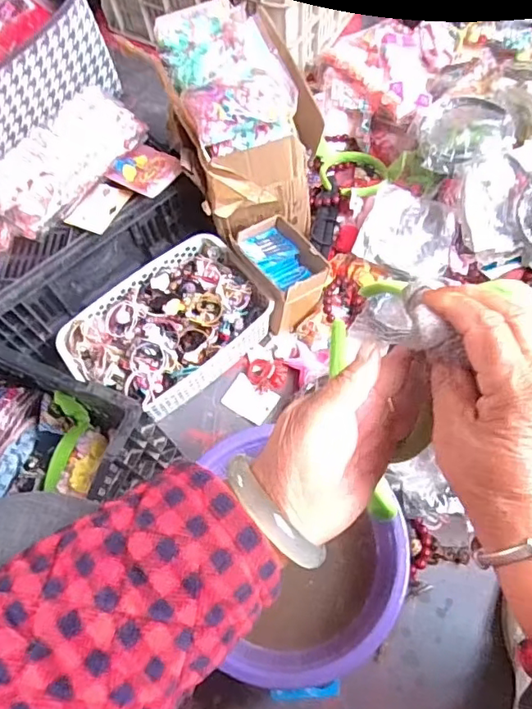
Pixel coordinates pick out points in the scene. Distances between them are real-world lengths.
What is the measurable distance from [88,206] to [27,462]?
36.4 centimetres

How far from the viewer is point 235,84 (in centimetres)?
71.9

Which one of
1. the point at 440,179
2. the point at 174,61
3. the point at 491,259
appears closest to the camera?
the point at 174,61

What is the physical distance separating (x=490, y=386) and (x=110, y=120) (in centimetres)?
68.3

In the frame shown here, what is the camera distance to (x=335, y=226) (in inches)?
37.31

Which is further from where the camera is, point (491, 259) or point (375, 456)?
point (491, 259)

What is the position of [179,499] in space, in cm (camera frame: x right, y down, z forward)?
(-4.4, 7.4, 28.0)

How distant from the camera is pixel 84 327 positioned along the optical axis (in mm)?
813

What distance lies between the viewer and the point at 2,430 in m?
0.699

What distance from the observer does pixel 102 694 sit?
0.244m

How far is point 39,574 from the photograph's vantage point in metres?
0.265

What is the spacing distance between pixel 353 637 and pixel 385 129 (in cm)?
87.9

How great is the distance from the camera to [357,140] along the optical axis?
1.020 meters

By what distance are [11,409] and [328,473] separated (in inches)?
22.23

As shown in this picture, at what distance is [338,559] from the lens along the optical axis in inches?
28.39

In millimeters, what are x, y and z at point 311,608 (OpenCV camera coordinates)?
(59, 330, 711)

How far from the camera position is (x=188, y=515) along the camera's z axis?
274 mm

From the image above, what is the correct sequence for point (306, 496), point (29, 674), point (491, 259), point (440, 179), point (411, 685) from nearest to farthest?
point (29, 674) < point (306, 496) < point (411, 685) < point (491, 259) < point (440, 179)

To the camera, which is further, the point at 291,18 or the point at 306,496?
the point at 291,18

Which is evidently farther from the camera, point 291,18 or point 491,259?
point 291,18

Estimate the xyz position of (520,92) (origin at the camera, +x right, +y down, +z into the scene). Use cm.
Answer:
(40.5, -41.7, 84.9)

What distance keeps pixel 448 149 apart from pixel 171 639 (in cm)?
85.1

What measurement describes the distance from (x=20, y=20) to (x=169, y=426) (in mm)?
590
